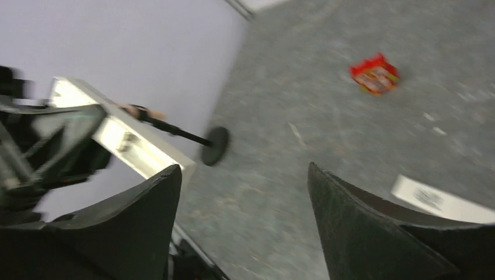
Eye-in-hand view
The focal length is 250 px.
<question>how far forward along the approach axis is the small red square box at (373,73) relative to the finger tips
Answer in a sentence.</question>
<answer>The fingertips would draw level with the small red square box after a forward move of 0.225 m.</answer>
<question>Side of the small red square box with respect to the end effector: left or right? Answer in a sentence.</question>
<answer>The small red square box lies to the gripper's right.</answer>
